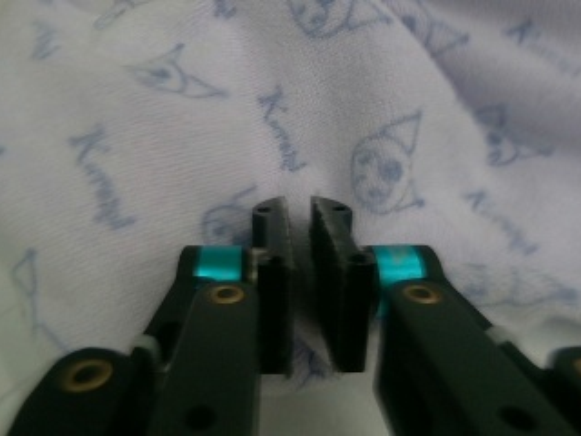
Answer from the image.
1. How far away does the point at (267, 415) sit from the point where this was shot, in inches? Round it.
The point at (267, 415) sits about 4 in away.
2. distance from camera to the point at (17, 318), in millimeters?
96 mm.
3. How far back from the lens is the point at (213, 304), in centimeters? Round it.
Roughly 7 cm from the viewpoint.
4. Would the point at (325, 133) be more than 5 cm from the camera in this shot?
yes
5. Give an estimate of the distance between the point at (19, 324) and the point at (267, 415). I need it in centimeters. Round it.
Just about 7 cm.
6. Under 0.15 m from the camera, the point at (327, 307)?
yes
